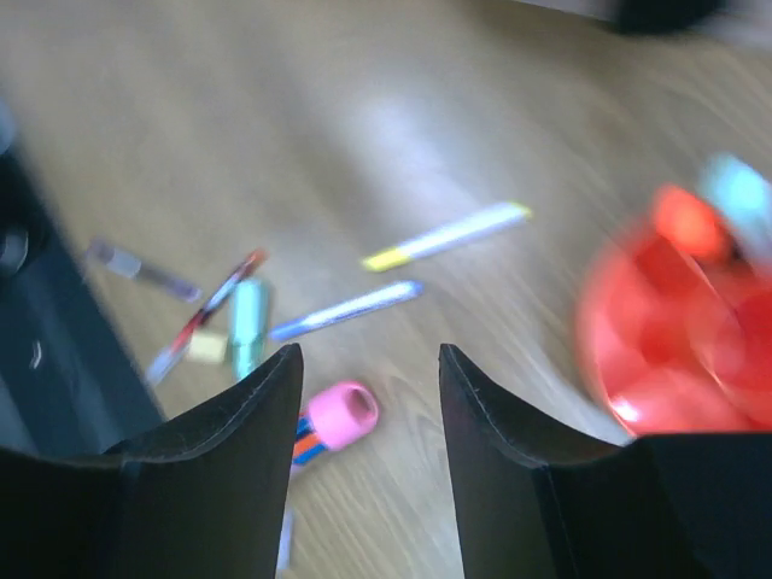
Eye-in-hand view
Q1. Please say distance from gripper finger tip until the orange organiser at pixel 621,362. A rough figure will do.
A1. 18 cm

